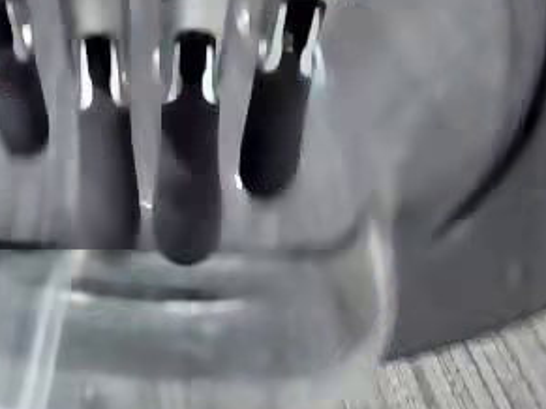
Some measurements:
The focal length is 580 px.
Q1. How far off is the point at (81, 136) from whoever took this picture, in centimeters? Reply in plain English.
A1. The point at (81, 136) sits 15.3 centimetres from the camera.

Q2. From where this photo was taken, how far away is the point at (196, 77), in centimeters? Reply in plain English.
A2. The distance between the lens and the point at (196, 77) is 13.7 centimetres.

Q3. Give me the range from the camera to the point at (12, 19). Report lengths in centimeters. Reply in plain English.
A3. Relative to the camera, the point at (12, 19) sits at a depth of 13.6 centimetres.

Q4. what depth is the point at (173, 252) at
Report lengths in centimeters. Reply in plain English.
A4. The estimated depth of the point at (173, 252) from the camera is 17.2 centimetres.

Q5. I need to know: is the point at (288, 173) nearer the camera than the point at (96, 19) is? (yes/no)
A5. No

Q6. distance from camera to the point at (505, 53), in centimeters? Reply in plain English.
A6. In camera coordinates, the point at (505, 53) has a depth of 24.6 centimetres.

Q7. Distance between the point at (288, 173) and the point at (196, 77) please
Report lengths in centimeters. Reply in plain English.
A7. Taking depth into account, the point at (288, 173) and the point at (196, 77) are 3.7 centimetres apart.

